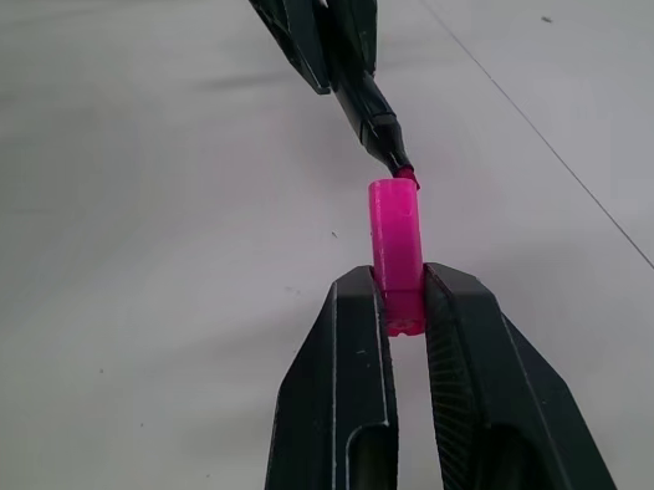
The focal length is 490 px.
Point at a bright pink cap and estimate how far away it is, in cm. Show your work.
Position in the image: (393, 243)
Opposite edges: (391, 179), (404, 333)
Apparent size = √((404 - 391)² + (333 - 179)²) = 155 px
Physical size ≈ 3.2 cm
Depth = focal length · physical size / apparent size = 490 · 3.2 / 155 = 10.1 cm
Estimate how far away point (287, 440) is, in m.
0.060
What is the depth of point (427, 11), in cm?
33.7
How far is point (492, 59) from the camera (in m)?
0.318
